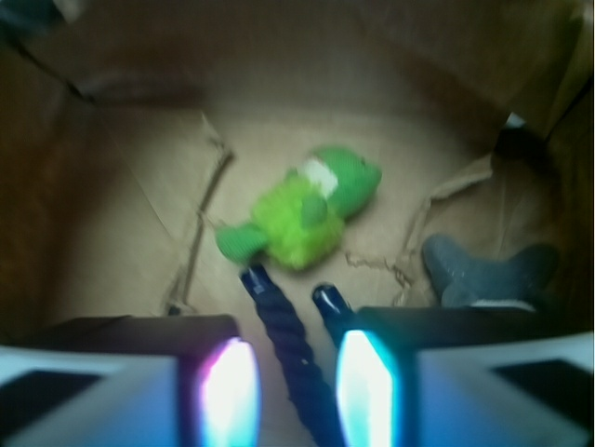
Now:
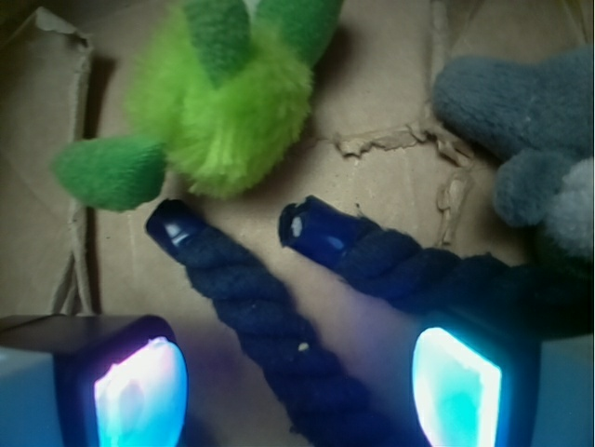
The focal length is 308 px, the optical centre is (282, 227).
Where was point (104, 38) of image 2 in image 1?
[229, 137]
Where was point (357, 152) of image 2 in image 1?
[355, 263]
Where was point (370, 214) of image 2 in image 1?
[352, 297]
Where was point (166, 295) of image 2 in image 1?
[229, 306]
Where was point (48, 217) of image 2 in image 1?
[165, 236]
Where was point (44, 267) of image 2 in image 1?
[153, 265]
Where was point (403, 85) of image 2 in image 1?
[390, 235]
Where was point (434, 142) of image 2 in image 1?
[395, 272]
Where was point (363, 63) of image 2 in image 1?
[373, 216]
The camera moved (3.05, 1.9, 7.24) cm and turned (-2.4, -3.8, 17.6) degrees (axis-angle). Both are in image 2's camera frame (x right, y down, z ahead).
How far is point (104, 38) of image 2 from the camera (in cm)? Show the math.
In image 1: (229, 137)
Lens distortion: too large to triangulate
Depth ≈ 10.3 cm
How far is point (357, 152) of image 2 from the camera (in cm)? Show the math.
In image 1: (355, 263)
Lens distortion: small
Corrected for the turn = (355, 263) rotated by (2.4, 3.8, -17.6) degrees = (382, 223)
Shift in y = 223 − 152 = 71 px
Pixels from centre = 223 − 227 = -4 px
Depth = (focal length × move down − pixels from centre × move ahead) ÷ shift = (308 × 1.9 − (-4) × 7.24) ÷ 71 = (585.2 − (-28.96)) ÷ 71 = 614.16 ÷ 71 = 8.7 cm
